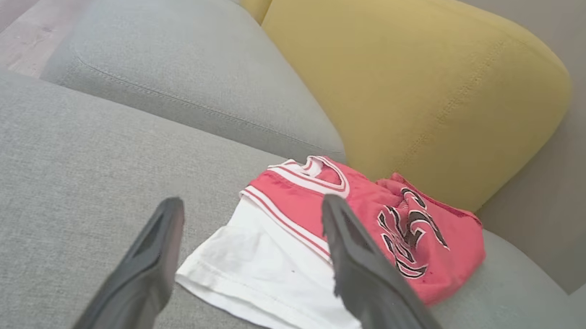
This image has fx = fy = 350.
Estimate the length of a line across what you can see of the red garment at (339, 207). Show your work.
True span ≈ 25.7 cm
Edges: (261, 174), (477, 266)
Span in pixels = √((477 - 261)² + (266 - 174)²) = 235 px
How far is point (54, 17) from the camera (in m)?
1.380
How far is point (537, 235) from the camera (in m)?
0.701
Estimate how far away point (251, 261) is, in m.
0.250
